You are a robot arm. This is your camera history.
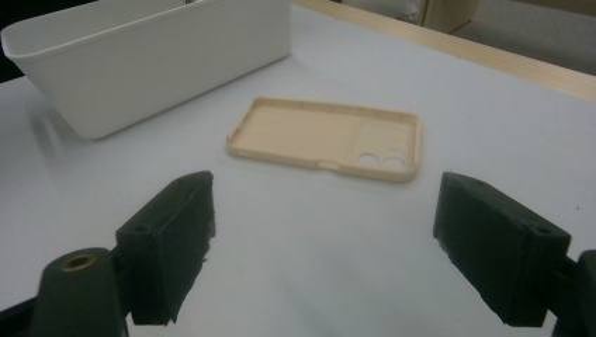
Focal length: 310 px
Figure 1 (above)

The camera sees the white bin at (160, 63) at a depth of 29.7 cm.
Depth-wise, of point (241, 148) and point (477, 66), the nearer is point (241, 148).
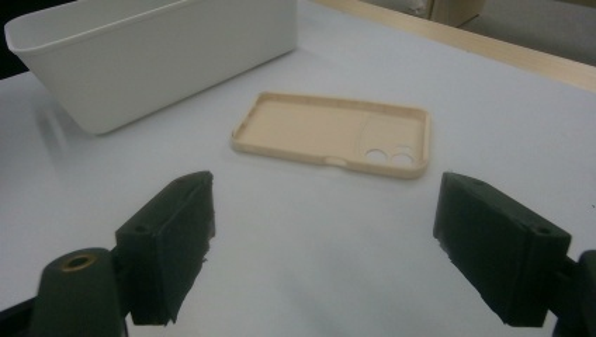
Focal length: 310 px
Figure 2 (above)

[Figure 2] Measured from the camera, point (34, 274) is 20.7 cm away.
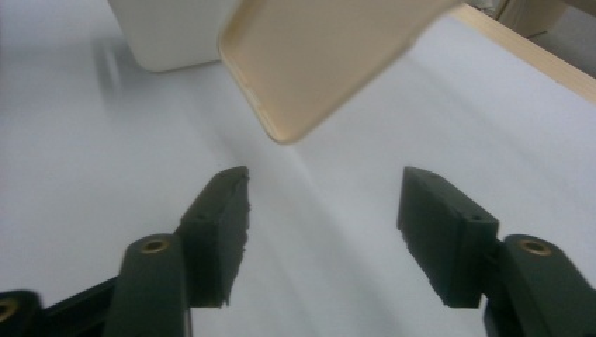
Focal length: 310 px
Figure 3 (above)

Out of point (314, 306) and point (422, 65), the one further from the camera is point (422, 65).
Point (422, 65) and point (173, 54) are 24.9 cm apart.
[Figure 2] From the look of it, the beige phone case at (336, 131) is 27.9 cm from the camera.
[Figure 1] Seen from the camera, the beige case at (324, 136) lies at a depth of 28.4 cm.
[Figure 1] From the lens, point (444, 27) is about 177.1 cm away.
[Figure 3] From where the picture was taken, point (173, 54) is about 27.4 cm away.
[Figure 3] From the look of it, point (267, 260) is 18.9 cm from the camera.
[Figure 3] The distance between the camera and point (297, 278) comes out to 18.3 cm.
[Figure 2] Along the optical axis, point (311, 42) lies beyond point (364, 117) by 11.2 cm.
